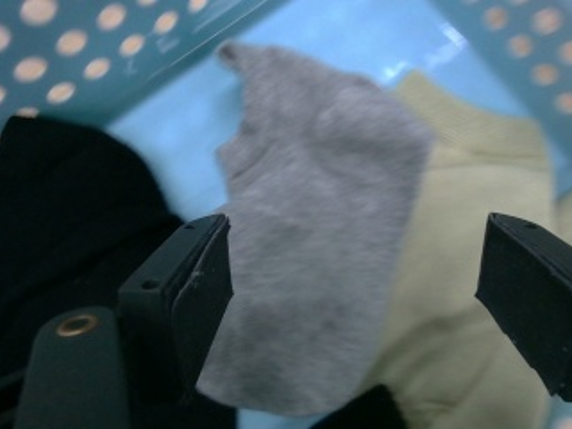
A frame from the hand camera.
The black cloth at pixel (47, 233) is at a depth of 0.14 meters.
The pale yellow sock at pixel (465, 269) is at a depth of 0.14 meters.
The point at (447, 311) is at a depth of 0.14 meters.
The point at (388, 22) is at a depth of 0.17 meters.
